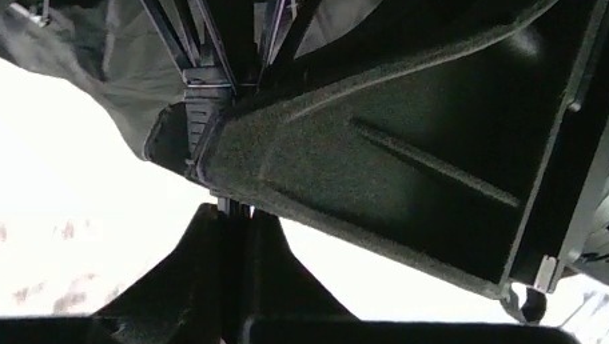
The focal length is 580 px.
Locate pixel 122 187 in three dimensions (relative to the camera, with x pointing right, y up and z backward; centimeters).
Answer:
(-19.6, -1.6, -61.2)

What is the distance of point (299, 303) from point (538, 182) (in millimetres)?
83

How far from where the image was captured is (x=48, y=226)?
555 mm

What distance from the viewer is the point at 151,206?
2.024 ft

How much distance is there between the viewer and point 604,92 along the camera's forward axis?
0.15 m

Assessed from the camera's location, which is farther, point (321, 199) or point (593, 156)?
point (593, 156)

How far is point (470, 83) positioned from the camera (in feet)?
0.45

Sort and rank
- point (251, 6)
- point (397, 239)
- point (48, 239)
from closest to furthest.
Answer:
point (251, 6) → point (397, 239) → point (48, 239)

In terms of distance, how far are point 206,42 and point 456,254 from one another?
0.07 metres

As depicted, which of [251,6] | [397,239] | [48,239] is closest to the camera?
[251,6]

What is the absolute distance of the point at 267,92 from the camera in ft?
0.38

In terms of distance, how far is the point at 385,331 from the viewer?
0.04 m

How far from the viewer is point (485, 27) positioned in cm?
13.2

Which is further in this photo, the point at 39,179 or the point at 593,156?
the point at 39,179

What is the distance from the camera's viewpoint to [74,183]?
23.16 inches

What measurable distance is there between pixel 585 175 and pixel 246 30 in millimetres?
94

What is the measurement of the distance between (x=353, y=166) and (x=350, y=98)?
15 mm

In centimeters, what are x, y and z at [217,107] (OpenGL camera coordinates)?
(-1.8, 1.3, -11.6)

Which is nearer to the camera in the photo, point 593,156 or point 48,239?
point 593,156

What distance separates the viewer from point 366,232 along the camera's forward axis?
126mm

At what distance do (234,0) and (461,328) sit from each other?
3.42 inches

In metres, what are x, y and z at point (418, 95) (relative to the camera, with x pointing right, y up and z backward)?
(0.025, 0.017, -0.131)
